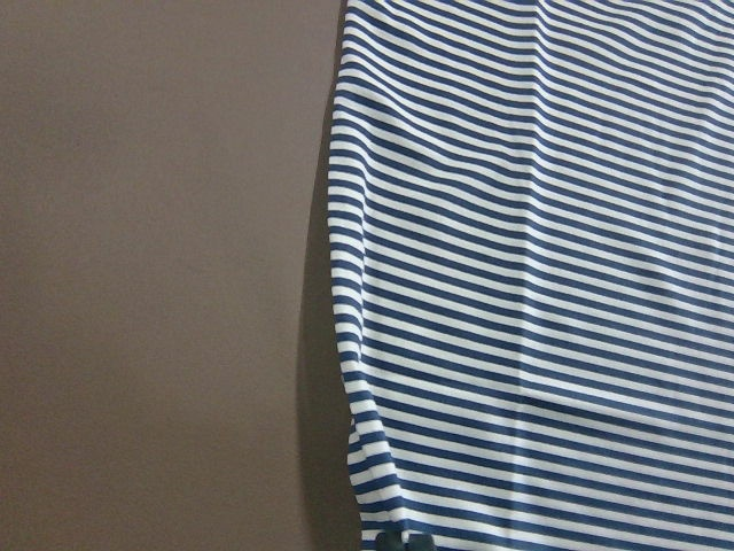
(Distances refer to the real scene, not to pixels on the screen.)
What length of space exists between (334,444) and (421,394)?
0.036m

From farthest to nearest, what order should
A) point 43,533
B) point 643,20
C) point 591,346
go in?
1. point 643,20
2. point 591,346
3. point 43,533

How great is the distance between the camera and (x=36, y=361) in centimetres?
16.7

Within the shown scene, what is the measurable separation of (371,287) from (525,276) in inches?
2.57

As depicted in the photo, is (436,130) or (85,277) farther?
(436,130)

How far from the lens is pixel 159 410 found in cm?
17.2

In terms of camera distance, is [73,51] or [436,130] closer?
[73,51]

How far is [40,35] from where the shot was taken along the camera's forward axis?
188 millimetres

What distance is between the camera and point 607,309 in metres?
0.224

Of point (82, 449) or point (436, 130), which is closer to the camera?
point (82, 449)

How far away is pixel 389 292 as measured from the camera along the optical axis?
0.658ft

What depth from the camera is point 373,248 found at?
203 millimetres

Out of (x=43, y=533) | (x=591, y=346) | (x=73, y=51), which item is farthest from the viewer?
(x=591, y=346)

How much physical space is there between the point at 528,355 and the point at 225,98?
0.151 m

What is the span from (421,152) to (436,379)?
91 millimetres

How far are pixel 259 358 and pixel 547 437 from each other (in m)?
0.112

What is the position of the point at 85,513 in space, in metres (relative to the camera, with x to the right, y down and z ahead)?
(-0.085, 0.071, 0.161)

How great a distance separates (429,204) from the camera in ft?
0.701

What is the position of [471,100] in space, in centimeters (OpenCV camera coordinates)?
(4.5, -7.7, 23.2)

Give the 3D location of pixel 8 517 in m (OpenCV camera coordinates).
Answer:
(-0.106, 0.070, 0.156)

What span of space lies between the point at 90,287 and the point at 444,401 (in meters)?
0.128

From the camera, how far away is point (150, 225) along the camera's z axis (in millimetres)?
183

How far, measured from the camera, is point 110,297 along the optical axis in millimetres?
175
